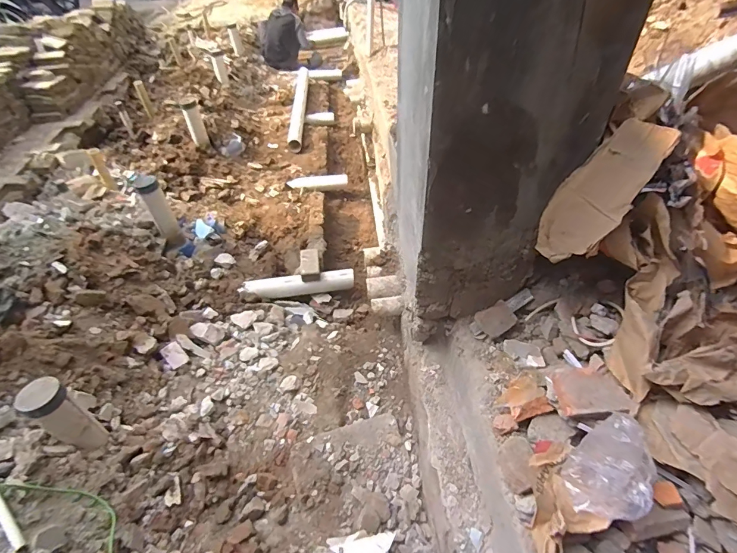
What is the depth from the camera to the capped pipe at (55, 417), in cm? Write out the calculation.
Edge pixels: (28, 383), (93, 450)
True span across the view ~ 30.7 cm
Span in the image = sqrt((93 - 28)**2 + (450 - 383)**2) = 93 px
Focal length ~ 400 px
Depth = focal length * true span / span in the image = 400 * 30.7 / 93 = 132.0 cm
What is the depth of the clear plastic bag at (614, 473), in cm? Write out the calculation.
Edge pixels: (612, 413), (612, 521)
True span across the view ~ 18.4 cm
Span in the image = 521 - 413 = 108 px
Depth = focal length * true span / span in the image = 400 * 18.4 / 108 = 68.1 cm
